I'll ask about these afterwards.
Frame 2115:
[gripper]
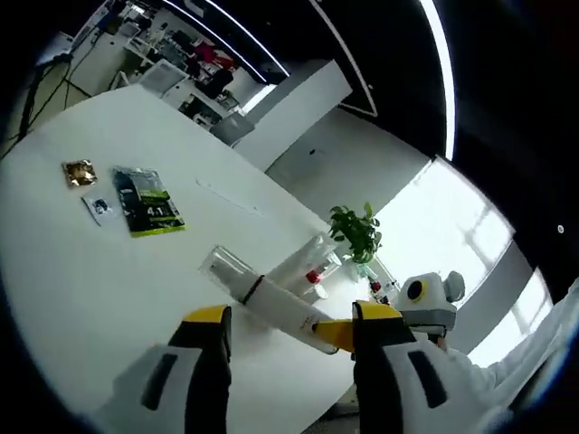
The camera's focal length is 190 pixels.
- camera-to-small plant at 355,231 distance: 1.0 m.
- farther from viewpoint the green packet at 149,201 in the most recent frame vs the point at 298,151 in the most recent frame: The point at 298,151 in the most recent frame.
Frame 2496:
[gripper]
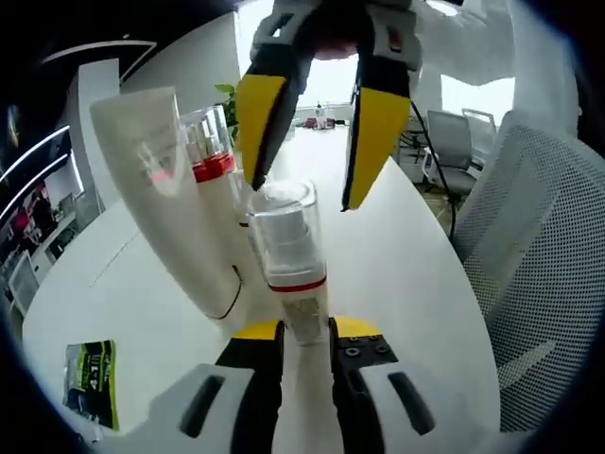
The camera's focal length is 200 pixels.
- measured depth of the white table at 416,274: 0.2 m.
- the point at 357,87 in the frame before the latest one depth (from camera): 2.7 m.
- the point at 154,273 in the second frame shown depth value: 0.2 m.
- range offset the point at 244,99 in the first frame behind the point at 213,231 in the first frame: 4.1 m.
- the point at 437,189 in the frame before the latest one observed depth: 2.1 m.
